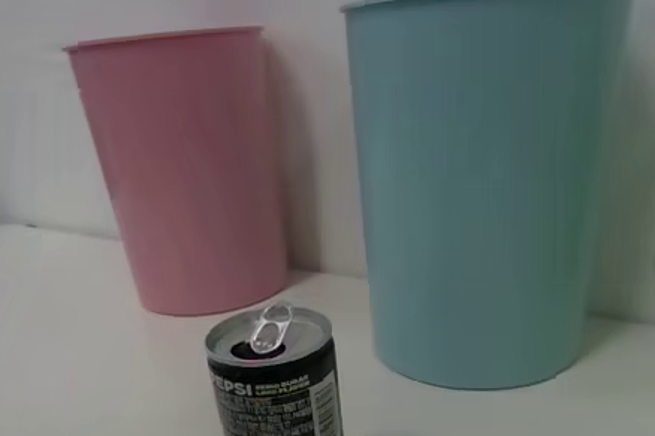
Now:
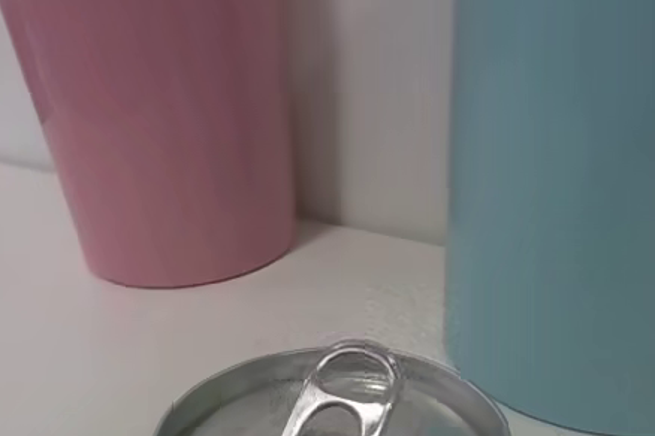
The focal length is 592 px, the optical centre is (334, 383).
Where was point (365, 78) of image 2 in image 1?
[333, 170]
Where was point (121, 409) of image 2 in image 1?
[166, 384]
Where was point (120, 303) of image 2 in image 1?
[164, 325]
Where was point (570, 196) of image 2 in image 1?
[416, 244]
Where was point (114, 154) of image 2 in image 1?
[163, 226]
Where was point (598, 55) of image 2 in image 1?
[416, 173]
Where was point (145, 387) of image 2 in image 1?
[181, 372]
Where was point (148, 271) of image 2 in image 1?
[184, 303]
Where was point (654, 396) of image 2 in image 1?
[485, 361]
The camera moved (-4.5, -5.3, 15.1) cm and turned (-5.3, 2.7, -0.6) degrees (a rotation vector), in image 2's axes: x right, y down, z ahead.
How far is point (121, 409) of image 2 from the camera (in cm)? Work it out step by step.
Same point in image 1: (166, 384)
Lens distortion: small
With the camera's turn undone = (166, 384) rotated by (5.3, -2.7, 0.6) degrees = (135, 327)
Parallax in y = 327 - 409 = -82 px
Pixels from centre = 327 - 383 = -56 px
Depth = (focal length · move down - pixels from centre · move ahead) / parallax = (592 · (-5.3) - (-56) · 15.1) / (-82) = (-3137.6 - (-845.6)) / (-82) = -2292 / (-82) = 28.0 cm
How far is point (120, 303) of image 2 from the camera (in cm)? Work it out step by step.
Same point in image 1: (164, 325)
Lens distortion: small
With the camera's turn undone = (164, 325) rotated by (5.3, -2.7, 0.6) degrees = (132, 266)
Parallax in y = 266 - 303 = -37 px
Pixels from centre = 266 - 383 = -117 px
Depth = (focal length · move down - pixels from centre · move ahead) / parallax = (592 · (-5.3) - (-117) · 15.1) / (-37) = (-3137.6 - (-1766.7)) / (-37) = -1370.9 / (-37) = 37.1 cm
